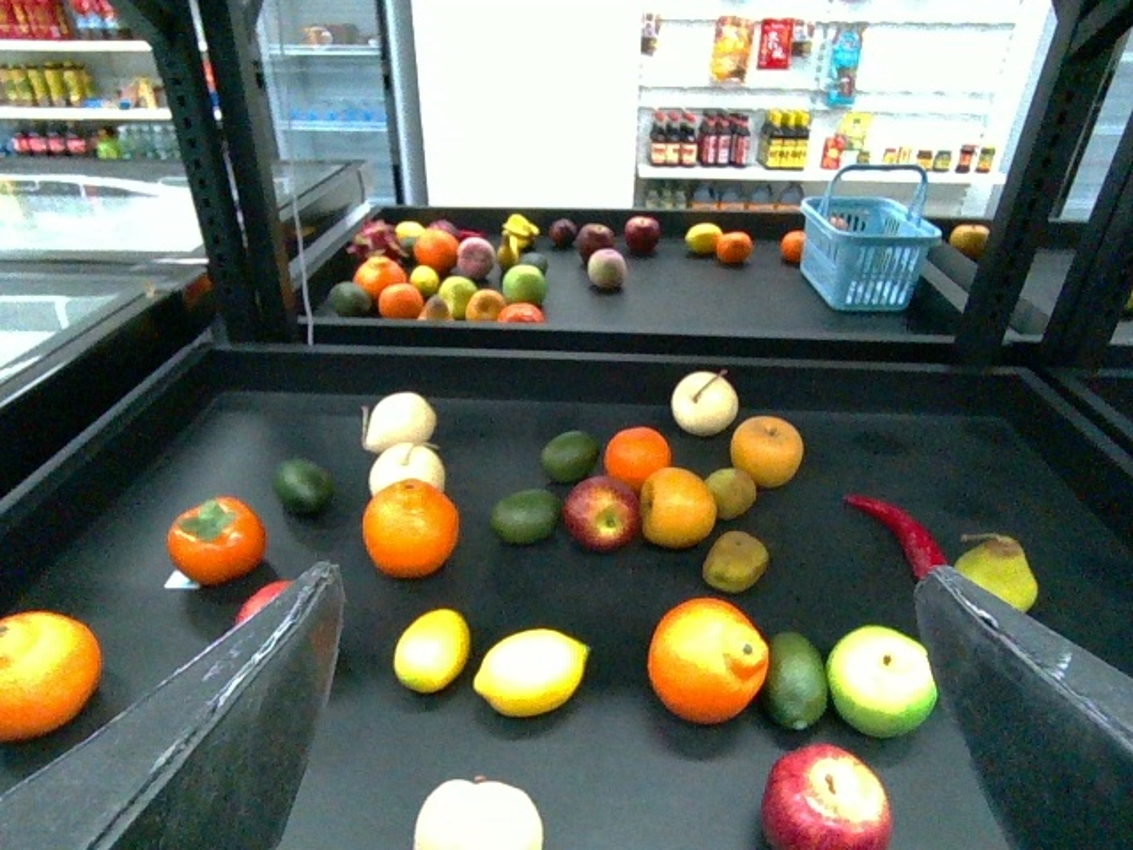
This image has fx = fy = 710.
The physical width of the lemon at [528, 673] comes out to 8 cm.
